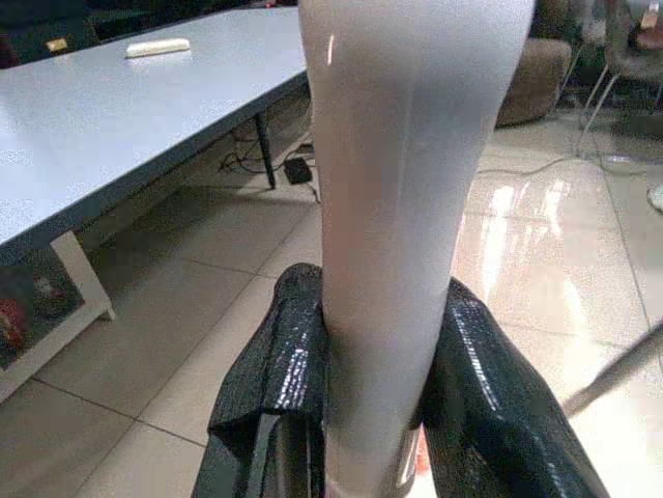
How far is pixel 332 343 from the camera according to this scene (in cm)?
7.0

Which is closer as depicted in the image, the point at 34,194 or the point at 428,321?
the point at 428,321

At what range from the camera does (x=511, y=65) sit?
6.5cm

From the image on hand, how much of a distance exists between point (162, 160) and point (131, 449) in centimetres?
69.7

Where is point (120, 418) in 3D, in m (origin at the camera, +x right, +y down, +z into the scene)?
(-0.449, 0.352, 0.894)

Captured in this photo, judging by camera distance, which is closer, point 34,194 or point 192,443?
point 34,194

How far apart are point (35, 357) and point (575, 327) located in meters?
1.265

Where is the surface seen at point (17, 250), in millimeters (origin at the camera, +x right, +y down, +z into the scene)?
(-222, -1, 296)

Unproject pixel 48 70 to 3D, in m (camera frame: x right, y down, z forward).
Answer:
(-0.518, -0.332, 0.765)

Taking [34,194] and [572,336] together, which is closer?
[34,194]

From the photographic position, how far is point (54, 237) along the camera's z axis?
321mm

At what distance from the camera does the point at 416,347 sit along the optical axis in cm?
6.7

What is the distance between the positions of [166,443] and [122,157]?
0.668 metres

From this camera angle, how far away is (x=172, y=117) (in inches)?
18.56

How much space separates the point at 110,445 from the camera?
0.852m

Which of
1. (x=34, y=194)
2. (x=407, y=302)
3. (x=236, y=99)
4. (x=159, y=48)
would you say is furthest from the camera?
(x=159, y=48)

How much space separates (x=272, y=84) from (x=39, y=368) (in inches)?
36.50

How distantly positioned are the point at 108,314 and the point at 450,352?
4.100ft

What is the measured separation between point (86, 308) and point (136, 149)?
852 millimetres

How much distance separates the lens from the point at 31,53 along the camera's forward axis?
3.046 ft

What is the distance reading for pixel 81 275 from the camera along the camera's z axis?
106.8 centimetres

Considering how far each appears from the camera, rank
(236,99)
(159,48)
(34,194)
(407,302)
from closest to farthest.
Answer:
(407,302), (34,194), (236,99), (159,48)

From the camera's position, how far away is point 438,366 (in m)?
0.071
